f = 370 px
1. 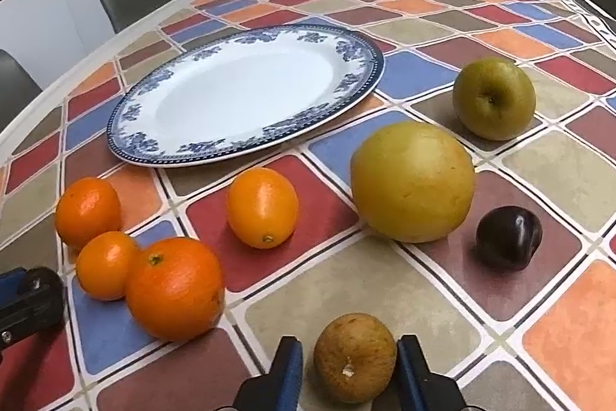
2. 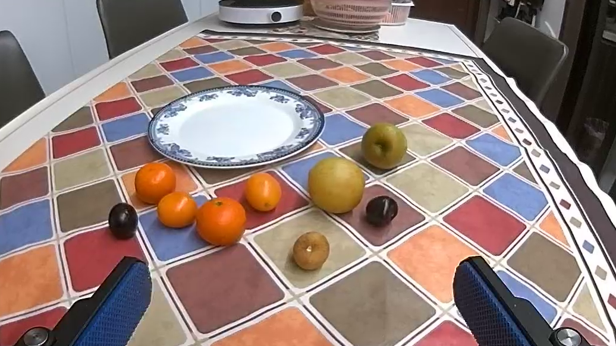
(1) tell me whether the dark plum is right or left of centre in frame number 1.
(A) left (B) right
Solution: (B)
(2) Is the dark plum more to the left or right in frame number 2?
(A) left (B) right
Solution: (A)
